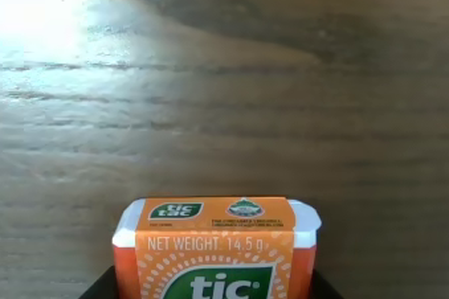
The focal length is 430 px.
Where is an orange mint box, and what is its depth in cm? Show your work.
Location: (212, 253)
Opposite edges: (118, 285), (309, 285)
Apparent size = 309 − 118 = 191 px
Actual size ≈ 3.3 cm
Depth = focal length × actual size / apparent size = 430 × 3.3 / 191 = 7.4 cm
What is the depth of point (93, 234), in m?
0.093
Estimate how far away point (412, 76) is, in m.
0.088
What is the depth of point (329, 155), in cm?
9.1
